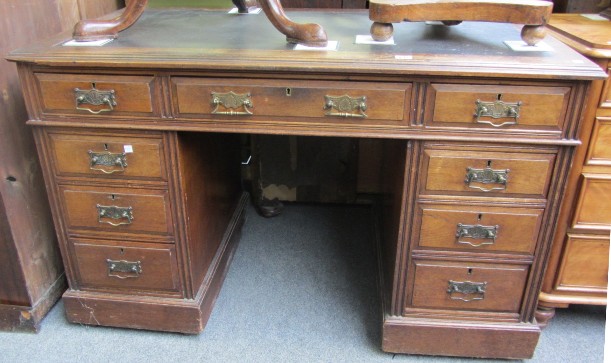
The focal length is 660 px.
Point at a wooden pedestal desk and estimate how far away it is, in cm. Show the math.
Pixel: (252, 82)
Edges: (38, 146), (564, 180)
Size in pixels = sqrt((564 - 38)^2 + (180 - 146)^2) = 527 px
Physical size ≈ 124.0 cm
Distance from the camera = focal length * physical size / size in pixels = 660 * 124.0 / 527 = 155.3 cm
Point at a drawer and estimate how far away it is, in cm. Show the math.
Pixel: (292, 100)
Edges: (173, 95), (408, 104)
Size in pixels = sqrt((408 - 173)^2 + (104 - 95)^2) = 235 px
Physical size ≈ 52.3 cm
Distance from the camera = focal length * physical size / size in pixels = 660 * 52.3 / 235 = 146.9 cm
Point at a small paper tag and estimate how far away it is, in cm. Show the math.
Pixel: (527, 47)
Edges: (503, 42), (555, 50)
Size in pixels = sqrt((555 - 503)^2 + (50 - 42)^2) = 53 px
Physical size ≈ 12.3 cm
Distance from the camera = focal length * physical size / size in pixels = 660 * 12.3 / 53 = 153.2 cm
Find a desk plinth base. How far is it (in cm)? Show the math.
Pixel: (161, 306)
Edges: (70, 321), (233, 257)
Size in pixels = sqrt((233 - 70)^2 + (321 - 257)^2) = 175 px
Physical size ≈ 46.4 cm
Distance from the camera = focal length * physical size / size in pixels = 660 * 46.4 / 175 = 175.0 cm
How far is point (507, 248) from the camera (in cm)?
157.0
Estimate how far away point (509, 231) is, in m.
1.55
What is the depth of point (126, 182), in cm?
159.4
